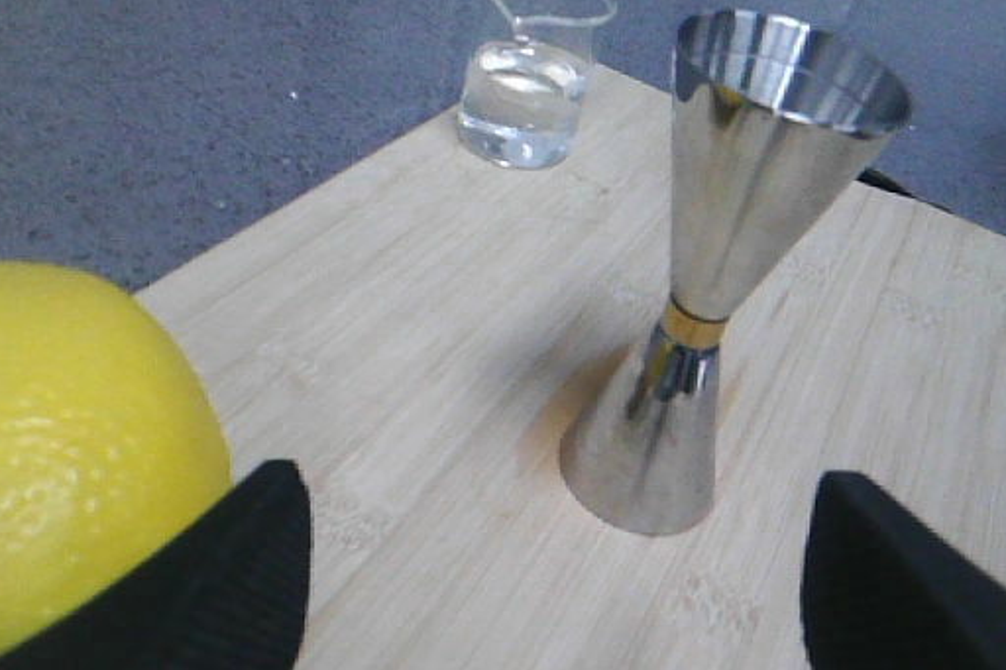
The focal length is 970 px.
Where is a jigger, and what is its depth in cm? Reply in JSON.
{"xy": [724, 268], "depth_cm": 20.0}
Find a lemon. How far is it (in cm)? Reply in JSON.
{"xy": [46, 454], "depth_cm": 15.0}
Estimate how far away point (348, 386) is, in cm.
25.2
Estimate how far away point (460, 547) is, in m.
0.220
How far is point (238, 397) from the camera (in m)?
0.240
